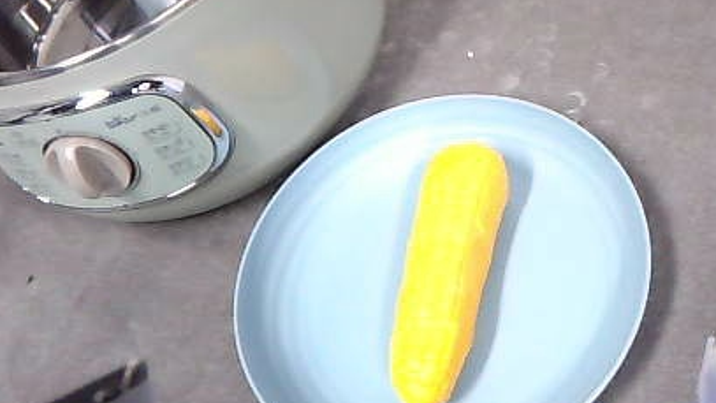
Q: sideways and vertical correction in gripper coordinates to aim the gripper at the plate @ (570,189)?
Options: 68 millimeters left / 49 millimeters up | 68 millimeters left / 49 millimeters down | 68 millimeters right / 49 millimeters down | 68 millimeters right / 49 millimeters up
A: 68 millimeters right / 49 millimeters down
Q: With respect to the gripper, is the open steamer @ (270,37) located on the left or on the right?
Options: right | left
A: left
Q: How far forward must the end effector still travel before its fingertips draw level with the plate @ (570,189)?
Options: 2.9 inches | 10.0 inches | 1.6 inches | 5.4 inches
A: 10.0 inches
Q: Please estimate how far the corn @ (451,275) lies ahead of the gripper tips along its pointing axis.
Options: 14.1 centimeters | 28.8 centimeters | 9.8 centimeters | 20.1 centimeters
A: 20.1 centimeters
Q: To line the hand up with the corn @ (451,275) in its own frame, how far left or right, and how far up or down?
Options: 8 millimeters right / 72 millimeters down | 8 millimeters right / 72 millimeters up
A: 8 millimeters right / 72 millimeters down
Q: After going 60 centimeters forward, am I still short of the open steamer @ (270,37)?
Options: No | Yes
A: No
